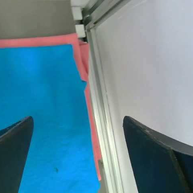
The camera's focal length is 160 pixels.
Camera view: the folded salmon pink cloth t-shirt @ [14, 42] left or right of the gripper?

Left

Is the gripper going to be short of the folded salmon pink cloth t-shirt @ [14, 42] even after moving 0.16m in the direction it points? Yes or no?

No

